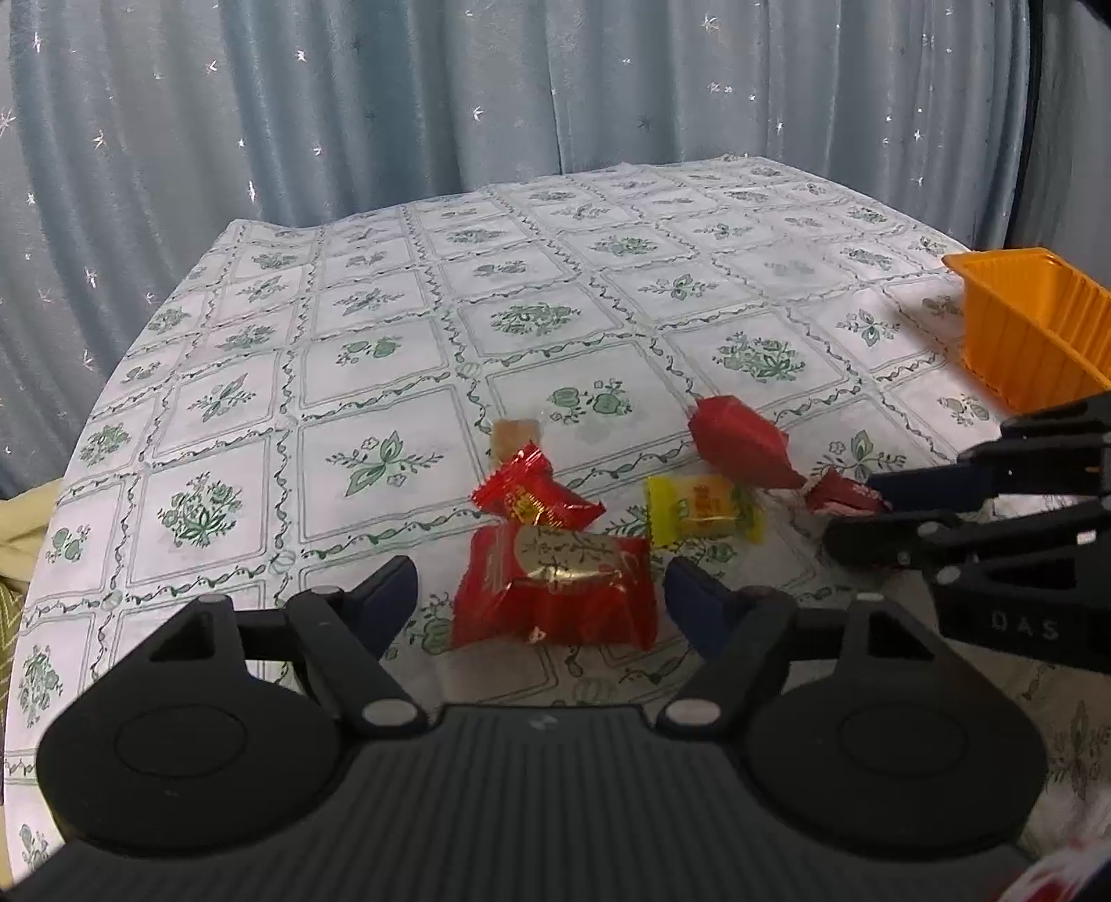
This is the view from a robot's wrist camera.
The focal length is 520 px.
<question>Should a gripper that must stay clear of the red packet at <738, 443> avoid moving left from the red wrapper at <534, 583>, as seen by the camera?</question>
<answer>no</answer>
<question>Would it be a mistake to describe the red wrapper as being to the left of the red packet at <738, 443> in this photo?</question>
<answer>no</answer>
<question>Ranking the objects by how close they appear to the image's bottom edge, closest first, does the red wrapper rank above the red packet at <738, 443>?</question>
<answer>yes</answer>
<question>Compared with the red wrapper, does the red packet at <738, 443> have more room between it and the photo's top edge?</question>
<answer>no</answer>
